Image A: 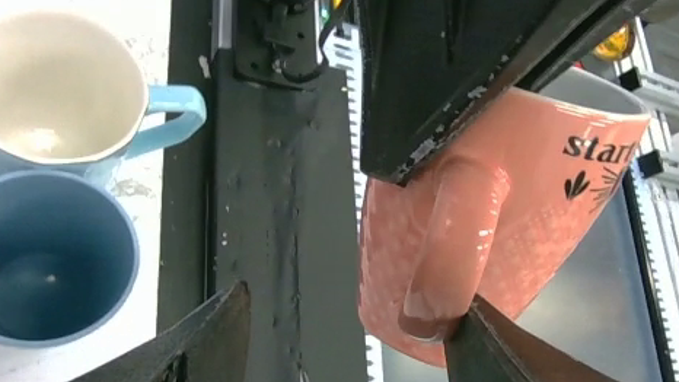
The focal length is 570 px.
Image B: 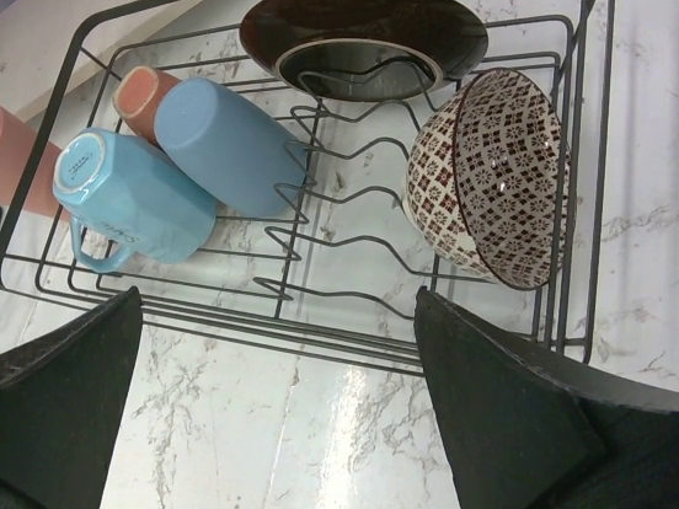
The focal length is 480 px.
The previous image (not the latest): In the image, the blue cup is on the left.
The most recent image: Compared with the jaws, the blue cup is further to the left in the image.
